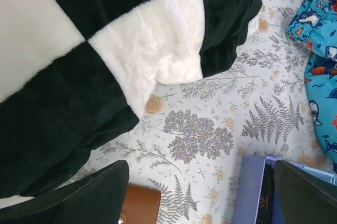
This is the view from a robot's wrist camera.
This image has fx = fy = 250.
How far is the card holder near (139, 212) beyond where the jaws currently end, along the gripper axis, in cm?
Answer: 5.6 cm
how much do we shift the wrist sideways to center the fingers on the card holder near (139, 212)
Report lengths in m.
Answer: left 0.091 m
